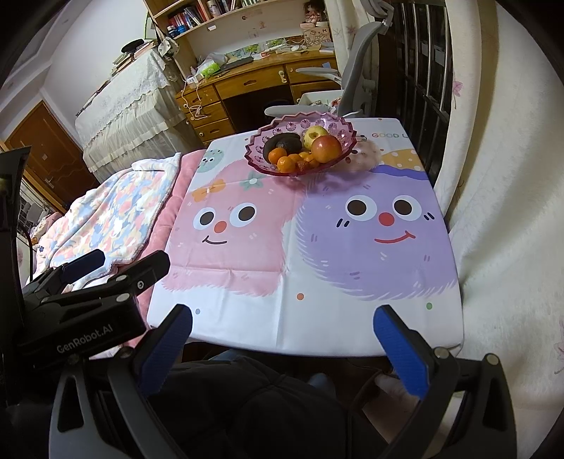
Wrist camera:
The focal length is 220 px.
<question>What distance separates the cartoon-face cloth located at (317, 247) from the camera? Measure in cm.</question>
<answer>~39.7 centimeters</answer>
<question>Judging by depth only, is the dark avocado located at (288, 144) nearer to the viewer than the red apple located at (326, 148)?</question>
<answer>no</answer>
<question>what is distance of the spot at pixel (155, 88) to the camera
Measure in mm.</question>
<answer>~1082 millimeters</answer>
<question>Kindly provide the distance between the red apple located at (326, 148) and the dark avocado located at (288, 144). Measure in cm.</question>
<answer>~12.8 centimeters</answer>
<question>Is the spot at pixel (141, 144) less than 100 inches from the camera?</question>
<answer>yes</answer>
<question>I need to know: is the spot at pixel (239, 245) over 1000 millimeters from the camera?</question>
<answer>no</answer>
